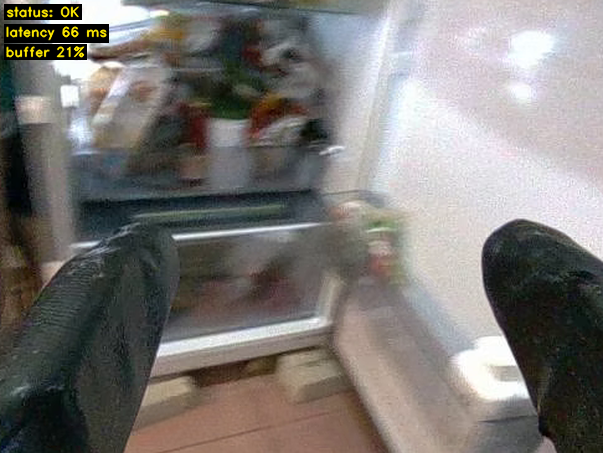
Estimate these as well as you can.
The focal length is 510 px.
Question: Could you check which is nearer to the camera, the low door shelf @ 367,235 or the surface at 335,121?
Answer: the low door shelf @ 367,235

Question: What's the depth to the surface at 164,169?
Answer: 0.894 m

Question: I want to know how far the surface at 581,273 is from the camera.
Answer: 0.076 m

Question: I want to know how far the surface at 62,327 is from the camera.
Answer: 0.064 m

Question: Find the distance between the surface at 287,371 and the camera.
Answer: 1.034 m

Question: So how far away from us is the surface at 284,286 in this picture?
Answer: 0.999 m

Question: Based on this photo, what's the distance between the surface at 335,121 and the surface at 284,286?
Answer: 0.331 m

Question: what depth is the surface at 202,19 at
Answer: 0.920 m

